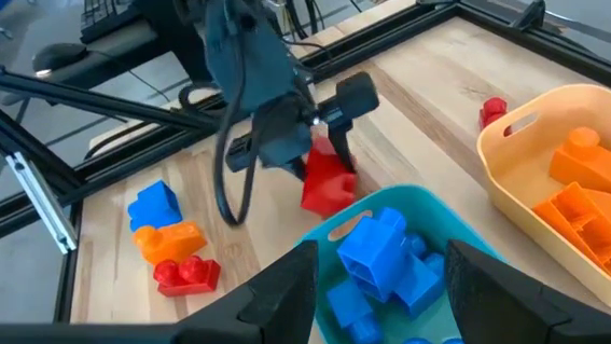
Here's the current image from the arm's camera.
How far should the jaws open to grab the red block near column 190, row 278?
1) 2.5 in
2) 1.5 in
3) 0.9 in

2

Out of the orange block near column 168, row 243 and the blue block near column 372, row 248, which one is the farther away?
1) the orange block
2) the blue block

1

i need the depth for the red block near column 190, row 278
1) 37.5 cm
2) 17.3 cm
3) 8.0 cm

1

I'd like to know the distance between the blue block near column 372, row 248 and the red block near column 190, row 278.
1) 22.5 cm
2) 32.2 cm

1

